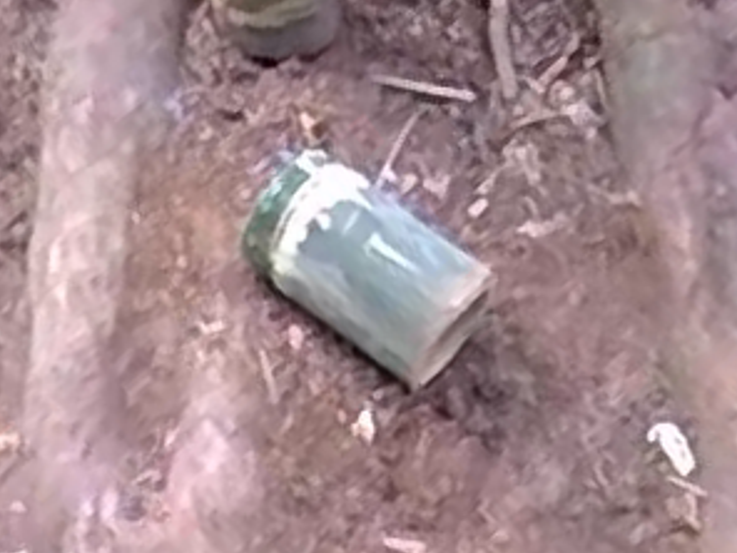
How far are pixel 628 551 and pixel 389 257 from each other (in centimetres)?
15.8

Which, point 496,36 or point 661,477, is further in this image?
point 496,36

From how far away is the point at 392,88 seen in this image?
2.687 ft

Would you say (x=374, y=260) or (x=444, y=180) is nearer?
(x=374, y=260)

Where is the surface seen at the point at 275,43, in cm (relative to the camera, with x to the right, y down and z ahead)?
(-5.0, -12.4, 82.9)

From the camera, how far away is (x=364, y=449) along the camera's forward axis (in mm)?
665

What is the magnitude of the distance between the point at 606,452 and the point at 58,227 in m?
0.263

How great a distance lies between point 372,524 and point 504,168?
0.212 metres

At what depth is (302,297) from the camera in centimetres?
69.1

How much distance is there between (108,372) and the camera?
66.1 centimetres

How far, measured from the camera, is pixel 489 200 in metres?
0.766

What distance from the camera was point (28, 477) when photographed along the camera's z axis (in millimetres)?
646

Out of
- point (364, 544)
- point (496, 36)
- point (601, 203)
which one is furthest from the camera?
point (496, 36)

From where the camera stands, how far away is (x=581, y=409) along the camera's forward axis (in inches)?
26.94

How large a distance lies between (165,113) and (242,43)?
7.7cm

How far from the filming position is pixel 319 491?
64.7cm

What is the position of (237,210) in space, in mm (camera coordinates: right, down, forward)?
(-63, -32, 745)

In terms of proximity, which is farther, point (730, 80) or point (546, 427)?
point (730, 80)

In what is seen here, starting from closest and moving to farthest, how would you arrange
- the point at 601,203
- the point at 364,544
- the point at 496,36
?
the point at 364,544
the point at 601,203
the point at 496,36

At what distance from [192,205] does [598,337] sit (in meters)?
0.199

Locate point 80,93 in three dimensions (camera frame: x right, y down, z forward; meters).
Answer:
(-0.141, -0.090, 0.765)

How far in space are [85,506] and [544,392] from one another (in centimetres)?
20.5

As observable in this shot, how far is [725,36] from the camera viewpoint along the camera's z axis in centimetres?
76.6
